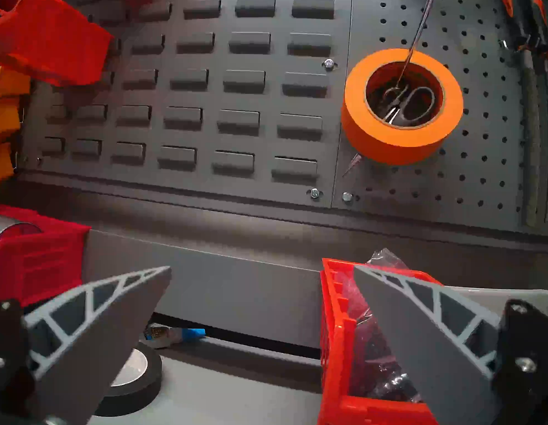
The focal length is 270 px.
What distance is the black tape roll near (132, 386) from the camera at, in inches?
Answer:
9.5 in
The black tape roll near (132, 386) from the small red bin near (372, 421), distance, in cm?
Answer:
23.5 cm
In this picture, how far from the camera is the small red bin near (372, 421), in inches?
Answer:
4.8 in
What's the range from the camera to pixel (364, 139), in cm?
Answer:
24.6 cm
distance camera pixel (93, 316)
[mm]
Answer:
66 mm
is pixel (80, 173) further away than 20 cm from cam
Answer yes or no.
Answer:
Yes
